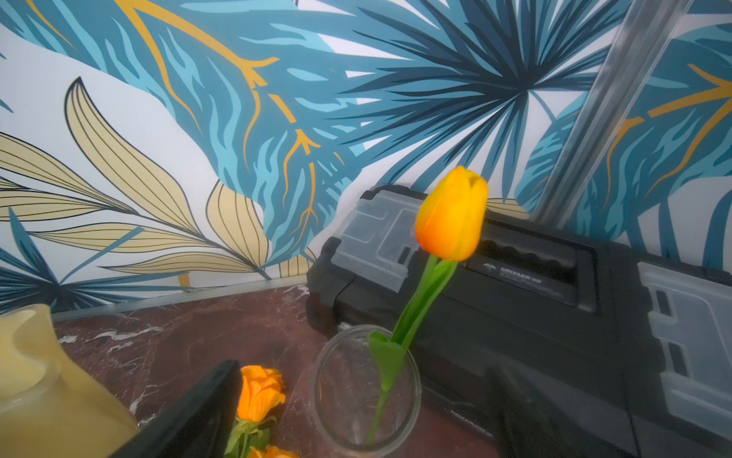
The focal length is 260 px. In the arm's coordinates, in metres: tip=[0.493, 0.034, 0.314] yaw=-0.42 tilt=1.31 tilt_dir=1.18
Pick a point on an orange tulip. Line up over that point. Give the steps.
Orange tulip: pixel (451, 213)
Going straight down, the gripper lands at: (375, 441)
Offset right in the image ~ 0.045 m
Offset up in the image ~ 0.058 m
Image right, in the arm's axes = (cos(yaw), sin(yaw)) = (cos(-0.42), sin(-0.42)) = (0.913, -0.408)
Image up, in the arm's axes = (-sin(yaw), cos(yaw)) = (0.408, 0.913)
Move = offset right * image right + offset up * image up = 0.045 * (0.913, -0.408) + 0.058 * (0.408, 0.913) = (0.065, 0.035) m
Goal = tip + move = (0.493, 0.034) + (0.065, 0.035) = (0.558, 0.069) m
Distance to move = sqrt(0.065**2 + 0.035**2) = 0.074 m
Already lined up (within 0.02 m)? 0.074 >= 0.02, so no
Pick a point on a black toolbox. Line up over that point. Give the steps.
Black toolbox: pixel (515, 317)
Going straight down, the gripper lands at: (375, 441)
Offset right in the image ~ 0.124 m
Offset up in the image ~ 0.081 m
Image right, in the arm's axes = (cos(yaw), sin(yaw)) = (cos(-0.42), sin(-0.42)) = (0.913, -0.408)
Image up, in the arm's axes = (-sin(yaw), cos(yaw)) = (0.408, 0.913)
Move = offset right * image right + offset up * image up = 0.124 * (0.913, -0.408) + 0.081 * (0.408, 0.913) = (0.146, 0.023) m
Goal = tip + move = (0.493, 0.034) + (0.146, 0.023) = (0.639, 0.057) m
Distance to move = sqrt(0.146**2 + 0.023**2) = 0.148 m
Already lined up (within 0.02 m)? 0.148 >= 0.02, so no
